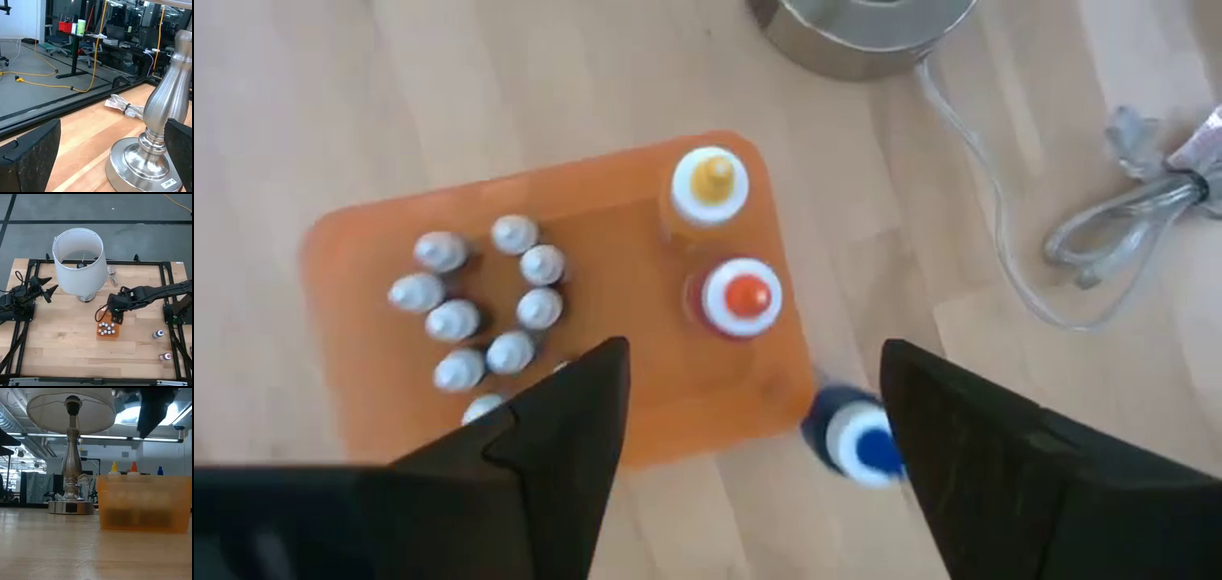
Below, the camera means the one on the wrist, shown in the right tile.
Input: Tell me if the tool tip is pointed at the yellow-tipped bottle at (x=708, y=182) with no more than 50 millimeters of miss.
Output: Yes.
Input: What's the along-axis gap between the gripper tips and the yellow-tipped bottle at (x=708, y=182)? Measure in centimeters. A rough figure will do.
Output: To be level with the yellow-tipped bottle at (x=708, y=182), the gripper must still advance 9 centimeters.
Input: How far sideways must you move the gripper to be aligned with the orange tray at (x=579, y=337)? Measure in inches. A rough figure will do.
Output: Taken left-right from the claw, the orange tray at (x=579, y=337) is located 3 inches left.
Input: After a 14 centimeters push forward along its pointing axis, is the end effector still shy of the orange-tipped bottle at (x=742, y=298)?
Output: No.
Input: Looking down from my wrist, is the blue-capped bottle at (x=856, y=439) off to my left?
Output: No.
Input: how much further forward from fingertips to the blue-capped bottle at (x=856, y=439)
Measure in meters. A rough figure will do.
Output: The blue-capped bottle at (x=856, y=439) lies ahead of the gripper tips, along the gripper axis, by 0.06 meters.
